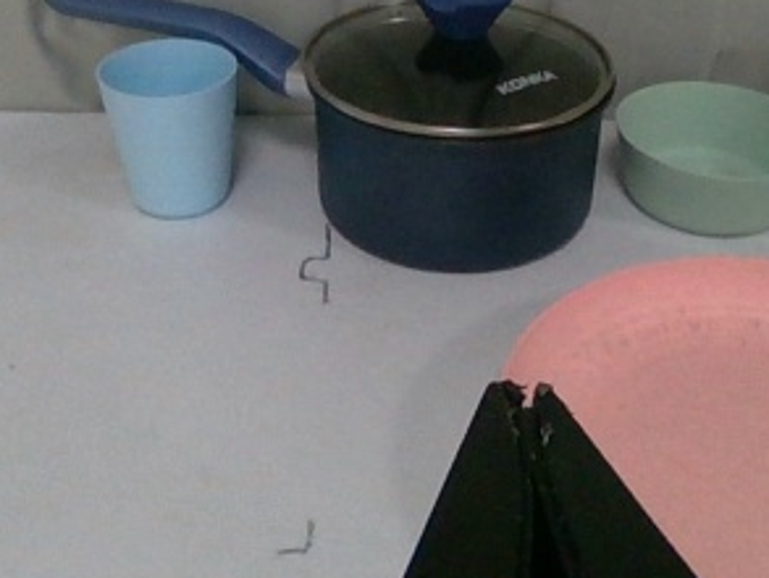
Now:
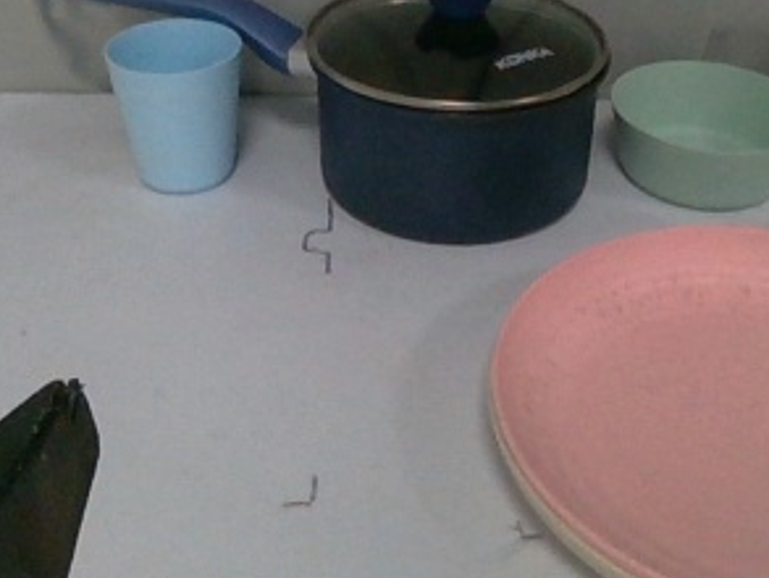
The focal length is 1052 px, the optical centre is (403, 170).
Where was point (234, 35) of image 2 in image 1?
[230, 56]
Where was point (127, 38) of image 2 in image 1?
[120, 58]
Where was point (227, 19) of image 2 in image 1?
[222, 40]
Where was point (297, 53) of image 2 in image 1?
[295, 75]
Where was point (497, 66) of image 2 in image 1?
[499, 91]
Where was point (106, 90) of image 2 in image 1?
[98, 110]
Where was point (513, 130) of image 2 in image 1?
[515, 156]
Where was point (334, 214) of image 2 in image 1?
[332, 240]
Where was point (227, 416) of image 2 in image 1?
[220, 456]
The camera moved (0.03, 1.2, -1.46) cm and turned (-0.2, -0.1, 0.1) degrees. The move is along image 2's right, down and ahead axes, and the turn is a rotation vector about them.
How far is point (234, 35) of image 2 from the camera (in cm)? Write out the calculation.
Match in image 1: (230, 56)
Lens distortion: small
Corrected for the turn = (230, 56) rotated by (0.2, 0.1, -0.1) degrees = (232, 53)
Parallax in y = 53 - 35 = 18 px
Pixels from centre = 53 - 170 = -117 px
Depth = (focal length × move down - pixels from centre × move ahead) / parallax = (1052 × 1.2 - (-117) × (-1.46)) / 18 = (1262.4 - 170.82) / 18 = 1091.58 / 18 = 60.6 cm
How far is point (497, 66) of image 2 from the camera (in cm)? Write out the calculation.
Match in image 1: (499, 91)
Lens distortion: small
Corrected for the turn = (499, 91) rotated by (0.2, 0.1, -0.1) degrees = (501, 87)
Parallax in y = 87 - 66 = 21 px
Pixels from centre = 87 - 170 = -83 px
Depth = (focal length × move down - pixels from centre × move ahead) / parallax = (1052 × 1.2 - (-83) × (-1.46)) / 21 = (1262.4 - 121.18) / 21 = 1141.22 / 21 = 54.3 cm
